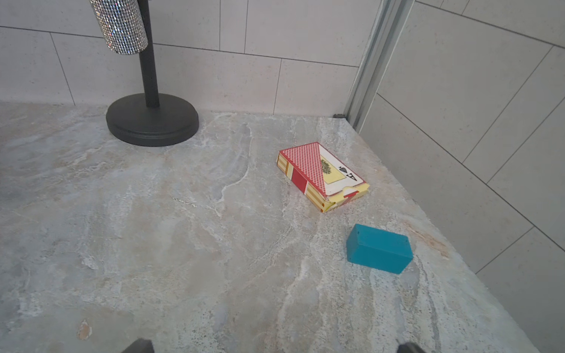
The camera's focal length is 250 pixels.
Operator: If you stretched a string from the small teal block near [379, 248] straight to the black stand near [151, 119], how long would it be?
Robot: 31.8 cm
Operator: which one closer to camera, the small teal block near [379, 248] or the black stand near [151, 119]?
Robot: the small teal block
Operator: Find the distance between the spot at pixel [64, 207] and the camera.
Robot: 23.1 cm
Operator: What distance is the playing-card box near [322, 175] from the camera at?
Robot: 31.2 cm
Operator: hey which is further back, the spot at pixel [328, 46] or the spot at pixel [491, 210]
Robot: the spot at pixel [328, 46]
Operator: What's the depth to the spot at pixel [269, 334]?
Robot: 17.9 cm
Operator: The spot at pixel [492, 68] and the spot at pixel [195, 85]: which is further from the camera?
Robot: the spot at pixel [195, 85]
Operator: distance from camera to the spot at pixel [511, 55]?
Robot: 27.9 cm
